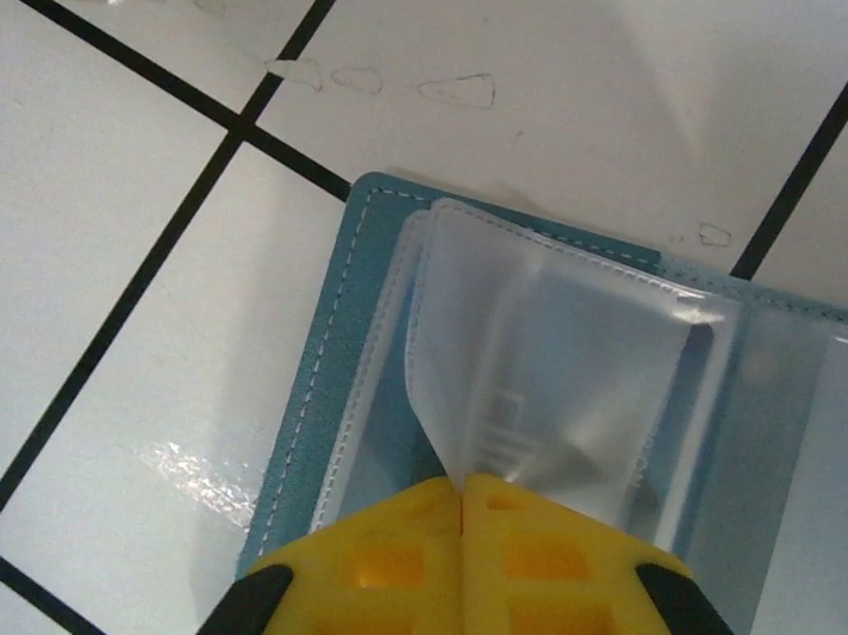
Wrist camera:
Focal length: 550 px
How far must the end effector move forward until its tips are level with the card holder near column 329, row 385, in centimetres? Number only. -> 1.9
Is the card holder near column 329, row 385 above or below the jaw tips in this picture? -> above
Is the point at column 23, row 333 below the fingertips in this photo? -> no
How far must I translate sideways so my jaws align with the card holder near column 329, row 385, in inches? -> left by 1.0
